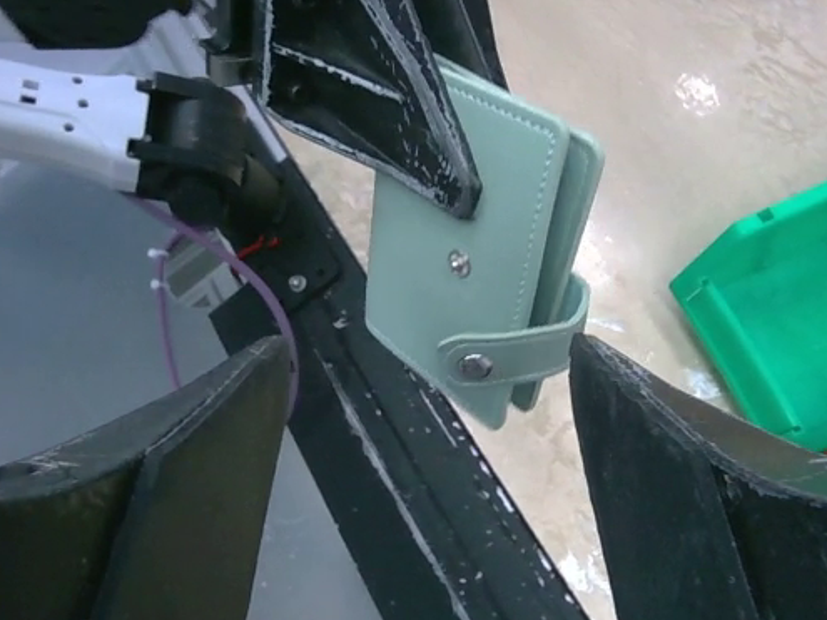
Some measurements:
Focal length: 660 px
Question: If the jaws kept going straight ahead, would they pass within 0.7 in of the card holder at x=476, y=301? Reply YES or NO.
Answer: NO

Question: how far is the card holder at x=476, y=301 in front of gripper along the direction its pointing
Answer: approx. 35 mm

